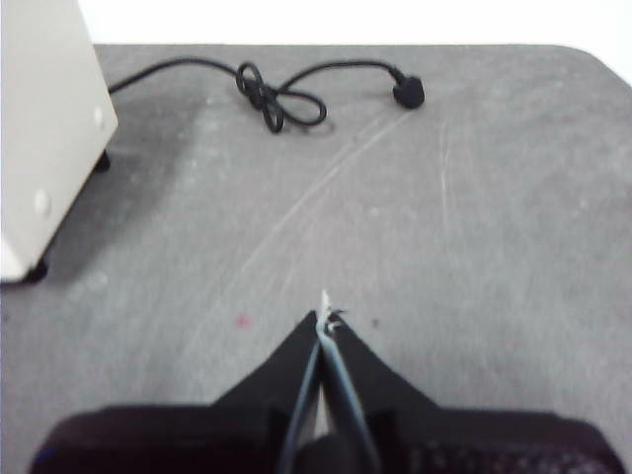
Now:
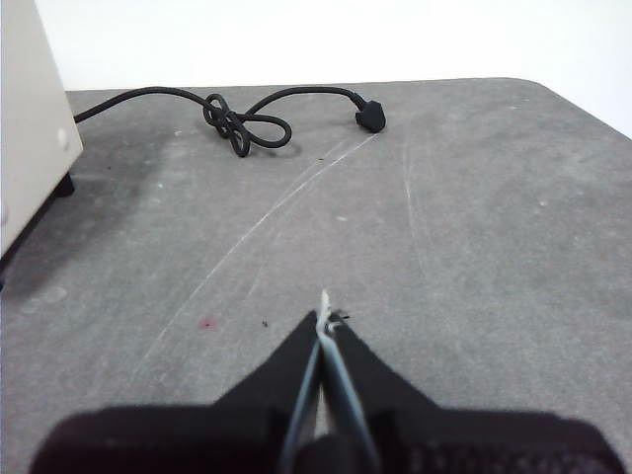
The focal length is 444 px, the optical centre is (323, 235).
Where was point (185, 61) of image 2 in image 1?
[217, 18]
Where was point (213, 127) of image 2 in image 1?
[246, 98]
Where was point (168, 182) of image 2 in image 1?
[201, 159]
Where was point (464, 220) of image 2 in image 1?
[499, 219]
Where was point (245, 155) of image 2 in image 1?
[278, 131]
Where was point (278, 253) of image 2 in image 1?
[310, 247]
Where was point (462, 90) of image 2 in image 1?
[507, 59]
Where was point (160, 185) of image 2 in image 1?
[194, 163]
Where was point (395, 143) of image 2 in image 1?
[433, 123]
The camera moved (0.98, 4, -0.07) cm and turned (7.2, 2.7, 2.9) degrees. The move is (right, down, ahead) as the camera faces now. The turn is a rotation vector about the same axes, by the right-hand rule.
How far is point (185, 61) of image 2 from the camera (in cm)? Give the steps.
Same point in image 1: (217, 18)
Lens distortion: small
Without the rotation = (217, 18) rotated by (-7.2, -2.7, -2.9) degrees = (191, 87)
Parallax in y = 87 - 61 = 26 px
Pixels from centre = 87 - 235 = -148 px
Depth = (focal length * move down - pixels from centre * move ahead) / parallax = (444 * 4 - (-148) * (-0.07)) / 26 = (1776 - 10.36) / 26 = 1765.64 / 26 = 67.9 cm
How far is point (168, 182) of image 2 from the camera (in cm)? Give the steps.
Same point in image 1: (201, 159)
Lens distortion: small
Without the rotation = (201, 159) rotated by (-7.2, -2.7, -2.9) degrees = (178, 222)
Parallax in y = 222 - 182 = 40 px
Pixels from centre = 222 - 235 = -13 px
Depth = (focal length * move down - pixels from centre * move ahead) / parallax = (444 * 4 - (-13) * (-0.07)) / 40 = (1776 - 0.91) / 40 = 1775.09 / 40 = 44.4 cm
